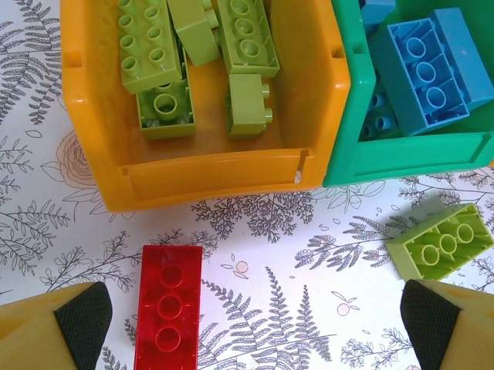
Q1. With respect to the gripper, is the green bin at pixel (402, 166) located on the left or on the right? Format: JSON
A1. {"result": "right"}

Q2. Check the distance from my fingertips to the long red brick at pixel (168, 304). I need it in cm. Format: JSON
A2. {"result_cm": 8.5}

Q3. What's the distance from the claw tips to the loose light green brick at pixel (440, 242) (cm)? Format: JSON
A3. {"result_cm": 16.0}

Q4. How far does the TCP still need to travel forward to reach the level of the green bin at pixel (402, 166) (cm)? Format: JSON
A4. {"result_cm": 10.3}

